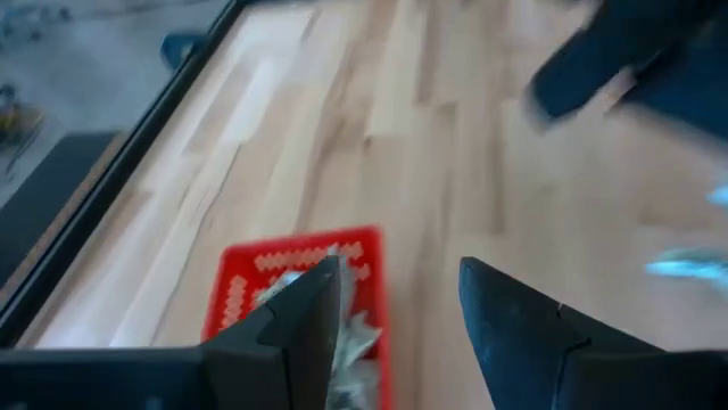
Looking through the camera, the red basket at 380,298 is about 22 centimeters away.
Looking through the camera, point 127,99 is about 224 centimeters away.
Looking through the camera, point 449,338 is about 24 centimeters away.
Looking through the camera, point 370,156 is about 35 centimeters away.
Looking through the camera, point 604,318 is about 23 centimeters away.
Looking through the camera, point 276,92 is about 45 centimeters away.
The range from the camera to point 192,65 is 51 centimeters.
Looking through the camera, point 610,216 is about 27 centimeters away.
